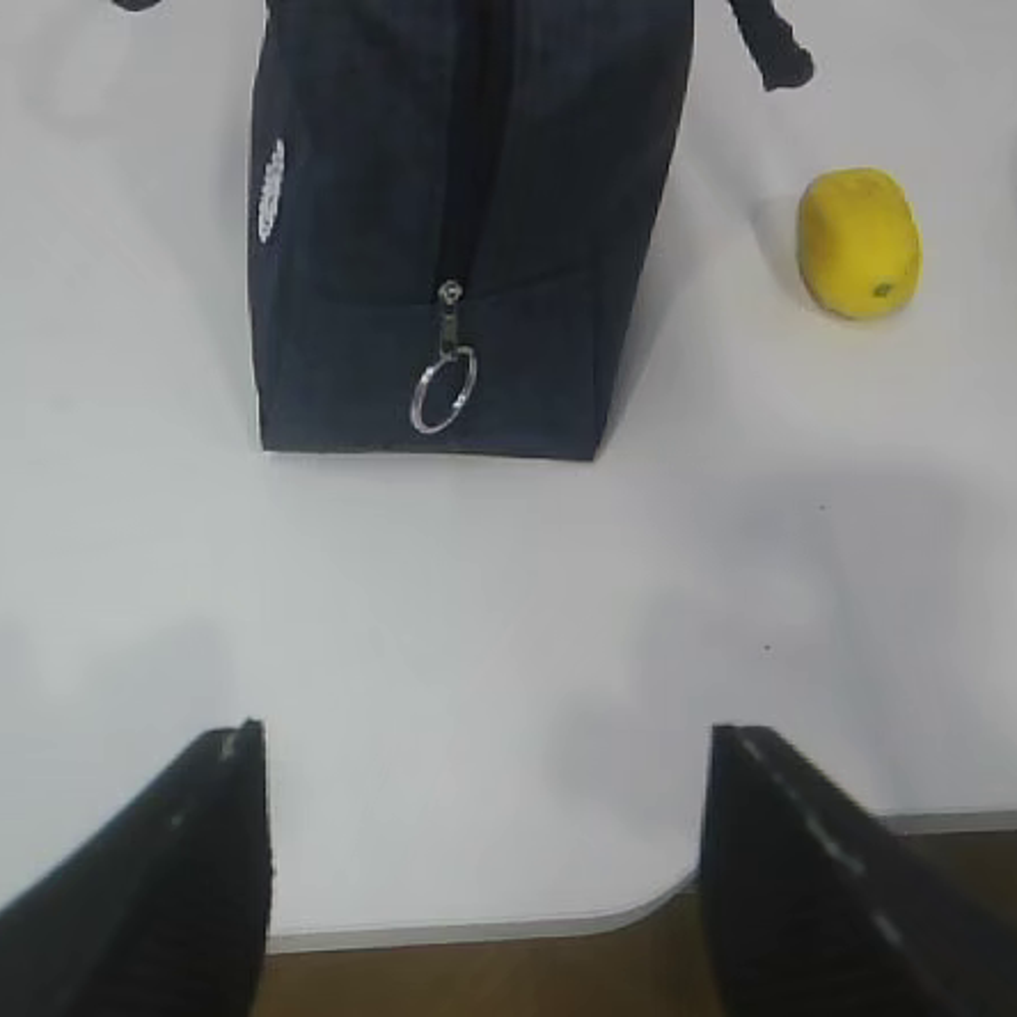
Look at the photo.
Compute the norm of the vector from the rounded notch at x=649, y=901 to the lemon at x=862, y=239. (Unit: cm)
28.1cm or so.
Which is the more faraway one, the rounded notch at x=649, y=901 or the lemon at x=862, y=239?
The more distant is the lemon.
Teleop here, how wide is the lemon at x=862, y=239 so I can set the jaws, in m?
0.049m, roughly.
